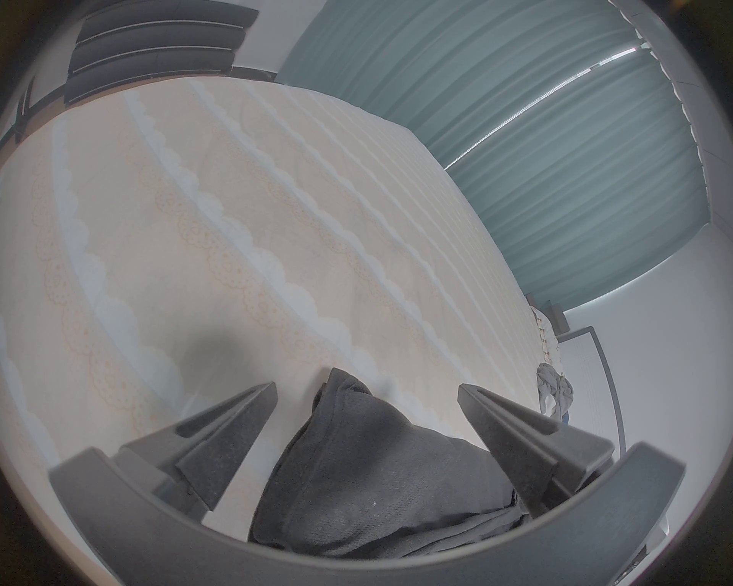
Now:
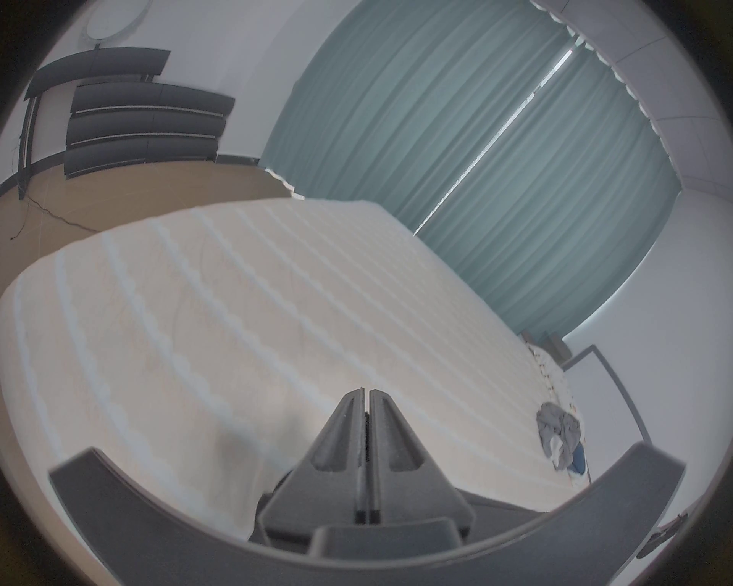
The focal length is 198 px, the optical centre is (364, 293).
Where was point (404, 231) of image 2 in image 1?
[436, 163]
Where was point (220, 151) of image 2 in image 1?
[235, 64]
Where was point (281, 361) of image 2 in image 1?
[344, 230]
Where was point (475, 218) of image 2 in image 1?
[508, 168]
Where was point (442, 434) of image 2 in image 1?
[485, 356]
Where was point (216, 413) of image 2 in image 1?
[259, 275]
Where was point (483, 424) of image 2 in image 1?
[508, 360]
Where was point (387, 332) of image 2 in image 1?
[437, 241]
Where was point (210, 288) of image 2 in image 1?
[253, 138]
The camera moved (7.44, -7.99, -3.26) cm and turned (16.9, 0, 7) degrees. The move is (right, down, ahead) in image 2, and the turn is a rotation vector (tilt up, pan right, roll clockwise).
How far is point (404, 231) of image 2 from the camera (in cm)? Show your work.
Same point in image 1: (436, 163)
Lens distortion: too large to triangulate
Depth by eye ≈ 107.2 cm
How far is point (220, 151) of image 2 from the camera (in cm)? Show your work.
Same point in image 1: (235, 64)
Lens distortion: too large to triangulate
Depth by eye ≈ 135.9 cm
